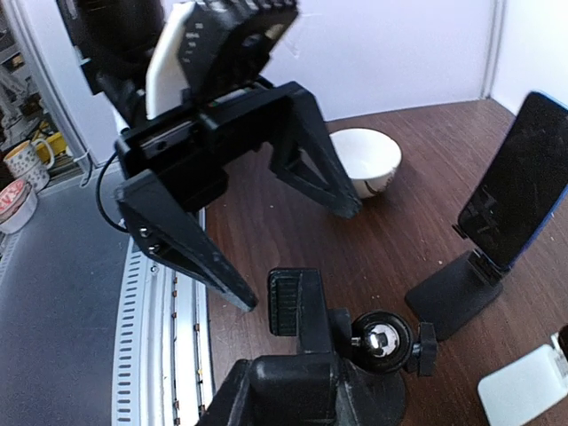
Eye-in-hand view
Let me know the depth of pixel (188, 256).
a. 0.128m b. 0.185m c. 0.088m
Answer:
a
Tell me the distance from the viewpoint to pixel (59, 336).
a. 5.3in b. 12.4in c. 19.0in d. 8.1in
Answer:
b
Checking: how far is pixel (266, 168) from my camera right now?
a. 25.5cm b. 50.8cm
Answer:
b
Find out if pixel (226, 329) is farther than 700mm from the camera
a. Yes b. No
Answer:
b
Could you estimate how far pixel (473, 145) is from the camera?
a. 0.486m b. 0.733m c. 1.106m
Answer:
a
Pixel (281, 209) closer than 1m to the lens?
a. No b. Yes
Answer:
b
